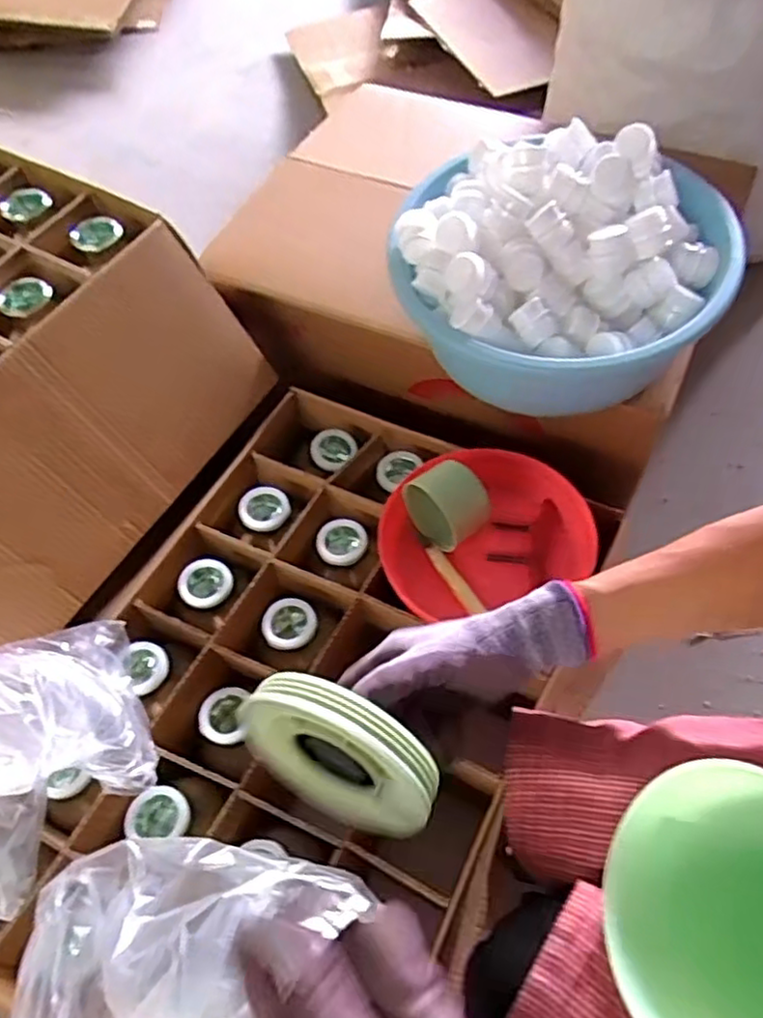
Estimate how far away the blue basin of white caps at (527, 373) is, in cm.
74.4
